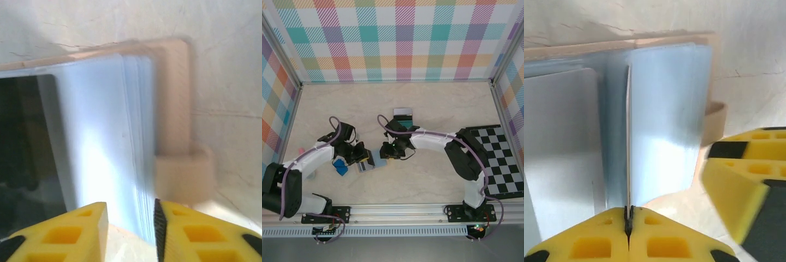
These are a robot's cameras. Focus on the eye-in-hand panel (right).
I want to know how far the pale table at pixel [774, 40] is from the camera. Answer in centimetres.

19

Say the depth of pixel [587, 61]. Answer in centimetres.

11

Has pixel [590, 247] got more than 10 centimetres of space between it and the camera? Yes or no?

no

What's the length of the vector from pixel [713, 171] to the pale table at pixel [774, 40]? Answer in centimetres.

12

